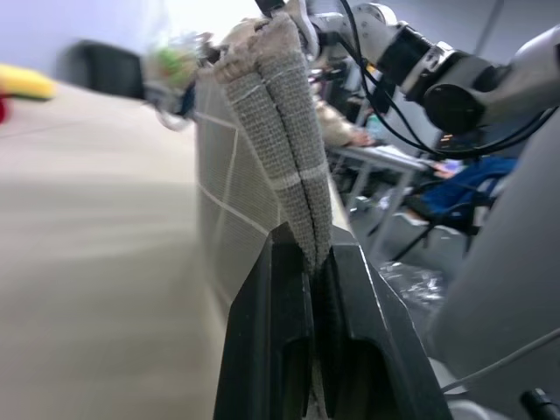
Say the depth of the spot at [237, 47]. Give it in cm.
6.5
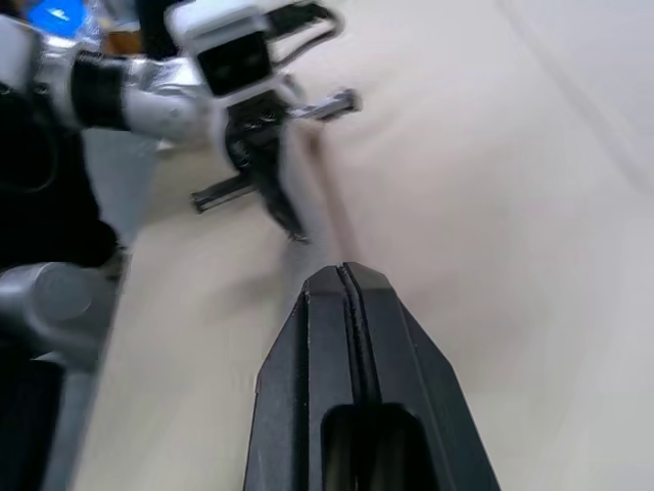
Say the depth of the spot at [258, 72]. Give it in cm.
22.9
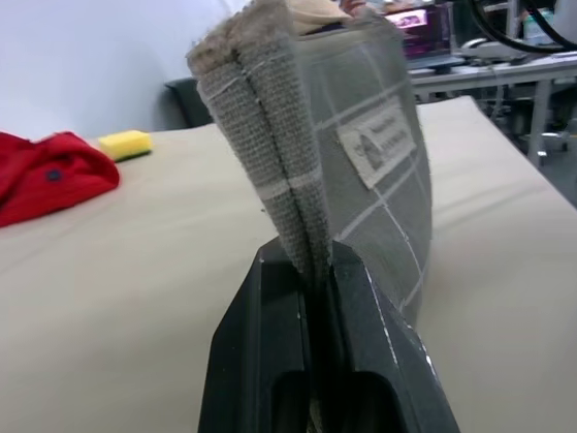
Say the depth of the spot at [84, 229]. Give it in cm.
36.1
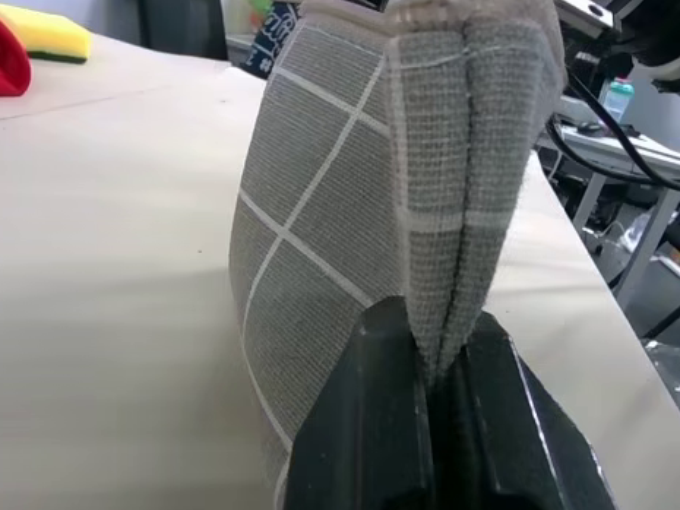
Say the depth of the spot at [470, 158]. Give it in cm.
6.8
